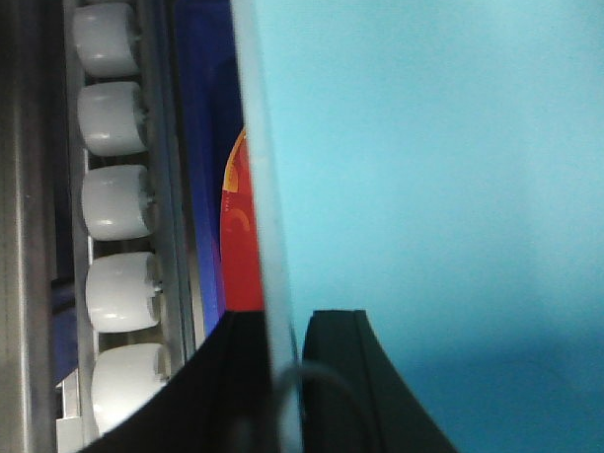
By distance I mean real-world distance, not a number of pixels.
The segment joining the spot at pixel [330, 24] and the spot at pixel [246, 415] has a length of 16.4cm.
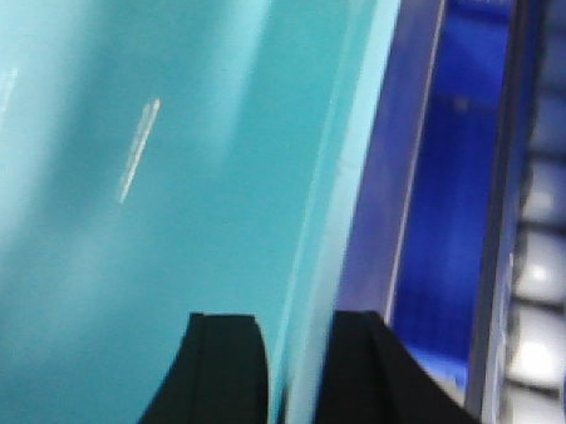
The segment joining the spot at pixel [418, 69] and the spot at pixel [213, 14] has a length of 10.2cm.
